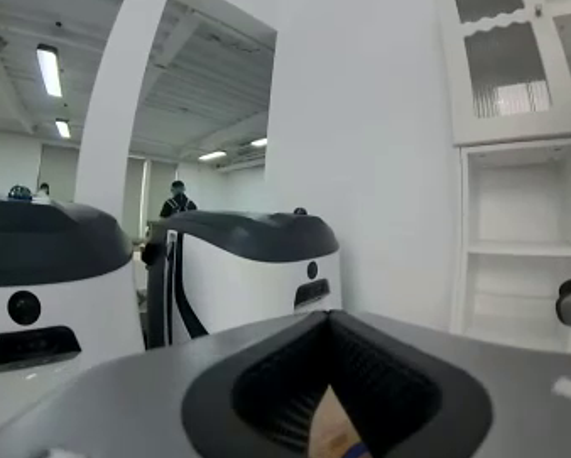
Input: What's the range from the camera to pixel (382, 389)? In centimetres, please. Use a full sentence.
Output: Pixel (382, 389) lies at roughly 7.9 centimetres from the camera.
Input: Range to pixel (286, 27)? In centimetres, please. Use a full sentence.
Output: The camera sees pixel (286, 27) at a depth of 139.7 centimetres.
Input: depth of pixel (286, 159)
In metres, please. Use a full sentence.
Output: Measured from the camera, pixel (286, 159) is 1.360 metres away.
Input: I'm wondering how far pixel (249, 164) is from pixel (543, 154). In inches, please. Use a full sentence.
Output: The distance separating pixel (543, 154) and pixel (249, 164) is roughly 211.6 inches.
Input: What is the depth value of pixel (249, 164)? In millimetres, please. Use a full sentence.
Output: The depth of pixel (249, 164) is 5452 millimetres.
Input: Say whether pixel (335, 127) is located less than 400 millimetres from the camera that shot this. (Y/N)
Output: N
